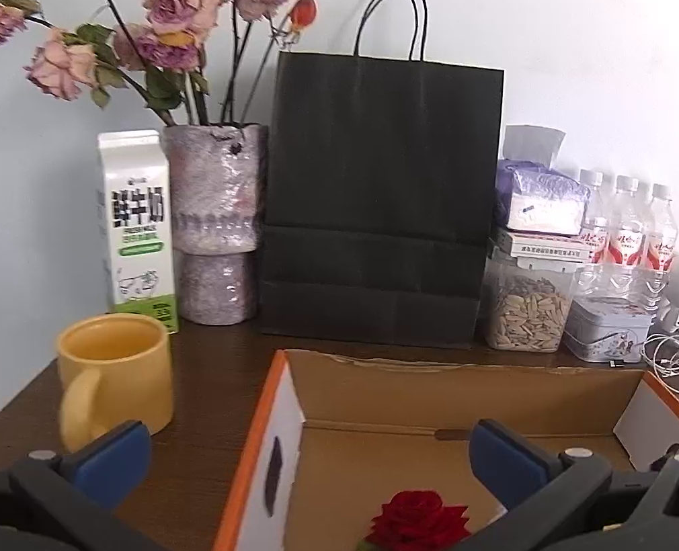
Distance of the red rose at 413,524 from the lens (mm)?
271 millimetres
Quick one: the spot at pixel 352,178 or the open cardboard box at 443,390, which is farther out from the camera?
the spot at pixel 352,178
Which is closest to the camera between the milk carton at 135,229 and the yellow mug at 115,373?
the yellow mug
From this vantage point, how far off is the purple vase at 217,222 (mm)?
554 millimetres
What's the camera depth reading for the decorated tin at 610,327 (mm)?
559 millimetres
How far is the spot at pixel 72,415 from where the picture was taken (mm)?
301 millimetres
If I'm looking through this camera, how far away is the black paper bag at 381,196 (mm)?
555 millimetres
